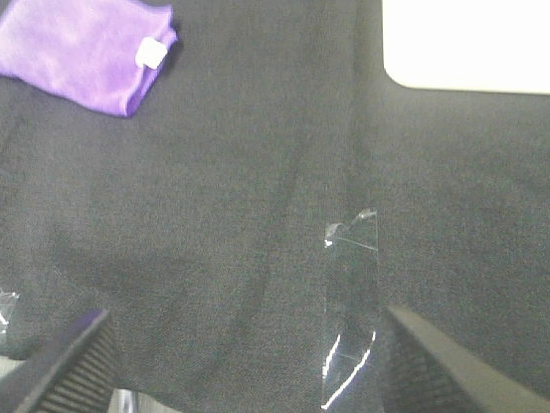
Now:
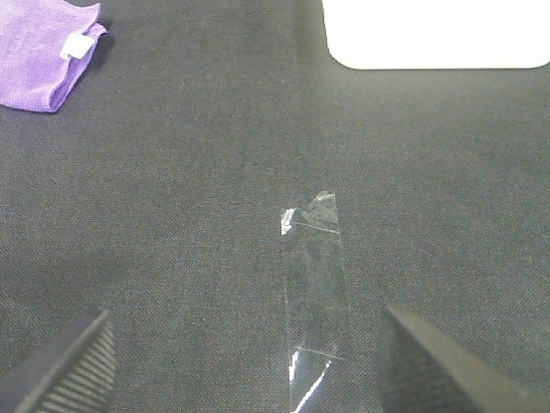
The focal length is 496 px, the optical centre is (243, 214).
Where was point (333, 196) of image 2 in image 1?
[375, 214]
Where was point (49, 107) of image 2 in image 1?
[125, 113]
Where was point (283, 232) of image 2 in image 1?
[327, 245]
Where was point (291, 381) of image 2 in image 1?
[324, 379]
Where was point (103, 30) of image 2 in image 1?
[175, 36]
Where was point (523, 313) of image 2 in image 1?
[537, 338]
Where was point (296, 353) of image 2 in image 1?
[330, 356]
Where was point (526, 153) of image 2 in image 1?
out of view
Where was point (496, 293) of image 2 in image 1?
[515, 317]
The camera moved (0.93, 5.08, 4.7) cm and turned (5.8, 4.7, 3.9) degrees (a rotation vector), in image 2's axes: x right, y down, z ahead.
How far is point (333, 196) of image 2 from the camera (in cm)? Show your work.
In image 1: (375, 214)
Lens distortion: small
Corrected for the turn = (375, 214) rotated by (-5.8, -4.7, -3.9) degrees = (334, 256)
Shift in y = 256 − 196 = 60 px
Pixels from centre = 256 − 214 = 42 px
Depth = (focal length × move down − pixels from centre × move ahead) / shift = (496 × 5.08 − 42 × 4.7) / 60 = (2519.68 − 197.4) / 60 = 2322.28 / 60 = 38.7 cm
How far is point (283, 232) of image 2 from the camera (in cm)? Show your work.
In image 1: (327, 245)
Lens distortion: small
Corrected for the turn = (327, 245) rotated by (-5.8, -4.7, -3.9) degrees = (290, 291)
Shift in y = 291 − 232 = 59 px
Pixels from centre = 291 − 214 = 77 px
Depth = (focal length × move down − pixels from centre × move ahead) / shift = (496 × 5.08 − 77 × 4.7) / 59 = (2519.68 − 361.9) / 59 = 2157.78 / 59 = 36.6 cm
